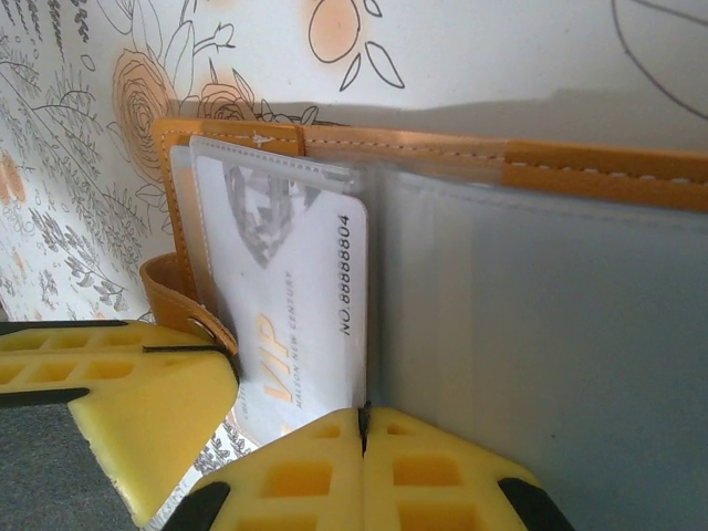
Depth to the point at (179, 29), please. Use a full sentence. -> From the viewpoint of this photo, the point at (179, 29) is 0.107 metres away.
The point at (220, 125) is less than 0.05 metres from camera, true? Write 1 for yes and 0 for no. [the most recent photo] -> 0
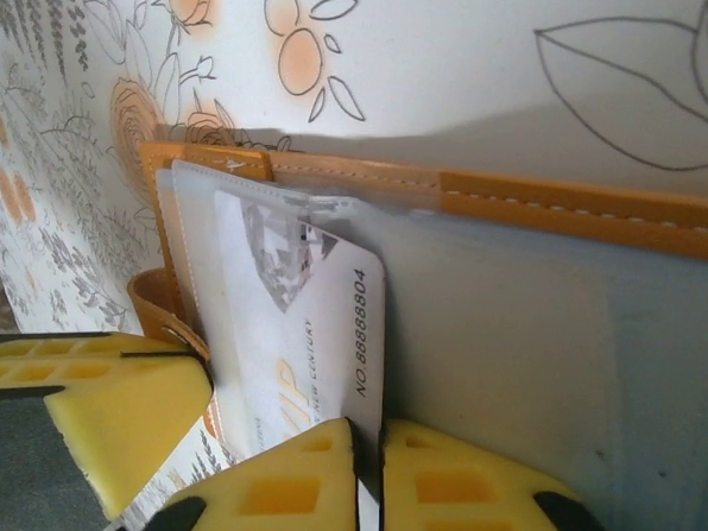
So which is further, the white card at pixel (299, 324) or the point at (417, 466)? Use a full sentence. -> Ranking the white card at pixel (299, 324) and the point at (417, 466) by depth, the farther comes out as the white card at pixel (299, 324).
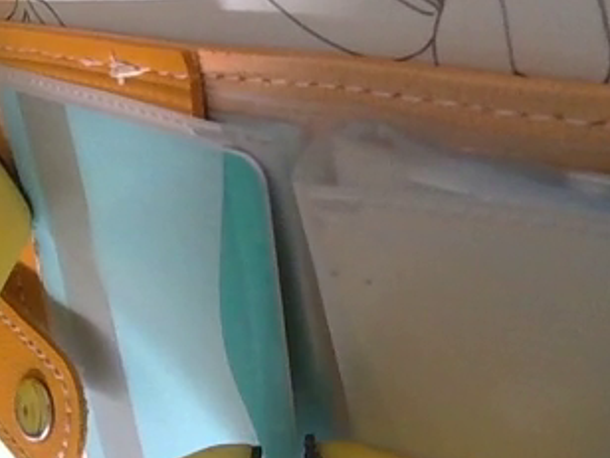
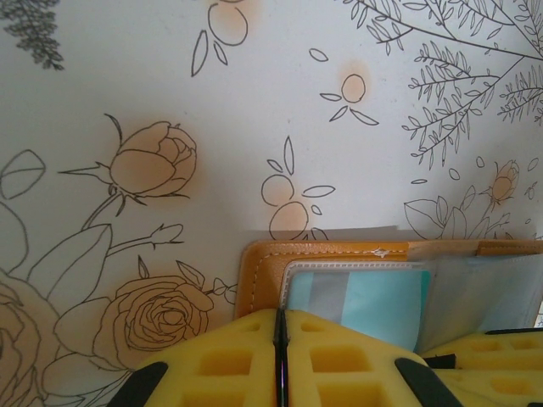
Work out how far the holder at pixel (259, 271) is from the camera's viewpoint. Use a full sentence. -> The distance from the camera to the holder at pixel (259, 271) comes out to 0.090 metres.
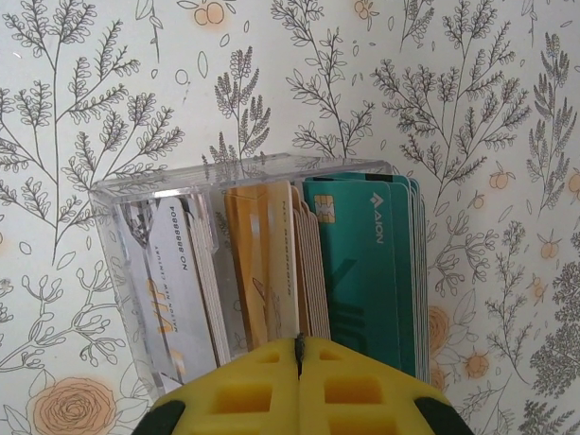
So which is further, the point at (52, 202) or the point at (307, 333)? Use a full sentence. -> Comparing how far the point at (52, 202) and the point at (307, 333) are from the camera, the farther is the point at (52, 202).
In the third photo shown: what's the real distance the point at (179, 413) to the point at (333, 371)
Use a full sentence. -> Measured in 3D, the distance from the point at (179, 413) to the point at (333, 371) is 0.034 metres.
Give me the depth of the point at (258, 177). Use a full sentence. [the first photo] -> The estimated depth of the point at (258, 177) from the camera is 0.091 metres.
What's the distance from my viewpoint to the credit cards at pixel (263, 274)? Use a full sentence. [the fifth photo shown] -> The estimated depth of the credit cards at pixel (263, 274) from the camera is 0.149 metres.
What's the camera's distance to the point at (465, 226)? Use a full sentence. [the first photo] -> Looking through the camera, the point at (465, 226) is about 0.066 metres away.
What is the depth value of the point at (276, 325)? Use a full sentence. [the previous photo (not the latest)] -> The distance between the lens and the point at (276, 325) is 0.080 metres.
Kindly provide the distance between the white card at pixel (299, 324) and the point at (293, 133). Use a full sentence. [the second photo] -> The point at (293, 133) lies at a distance from the white card at pixel (299, 324) of about 0.039 metres.
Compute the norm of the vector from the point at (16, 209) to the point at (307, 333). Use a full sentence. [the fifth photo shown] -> Measured in 3D, the distance from the point at (16, 209) to the point at (307, 333) is 0.138 metres.
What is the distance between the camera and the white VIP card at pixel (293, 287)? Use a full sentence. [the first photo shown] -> The scene depth at the white VIP card at pixel (293, 287) is 0.094 metres.
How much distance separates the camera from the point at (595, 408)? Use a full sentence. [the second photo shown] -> The camera is separated from the point at (595, 408) by 0.062 metres.
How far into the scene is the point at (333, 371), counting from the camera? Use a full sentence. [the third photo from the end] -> Measured from the camera, the point at (333, 371) is 0.084 metres away.
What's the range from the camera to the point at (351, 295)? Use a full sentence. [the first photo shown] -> From the lens, the point at (351, 295) is about 0.083 metres away.
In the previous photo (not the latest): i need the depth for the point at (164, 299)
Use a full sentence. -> The estimated depth of the point at (164, 299) from the camera is 0.081 metres.
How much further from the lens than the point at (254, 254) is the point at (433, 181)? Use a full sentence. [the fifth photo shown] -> With the point at (254, 254) set to zero depth, the point at (433, 181) sits at 0.063 metres.
